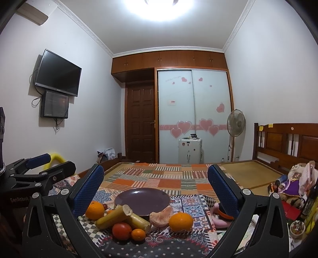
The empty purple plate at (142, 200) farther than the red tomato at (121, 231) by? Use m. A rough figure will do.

~0.2 m

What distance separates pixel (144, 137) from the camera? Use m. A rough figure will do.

~3.0 m

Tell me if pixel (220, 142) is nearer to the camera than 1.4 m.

No

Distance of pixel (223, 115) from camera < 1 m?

No

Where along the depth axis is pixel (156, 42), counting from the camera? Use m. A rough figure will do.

~2.0 m

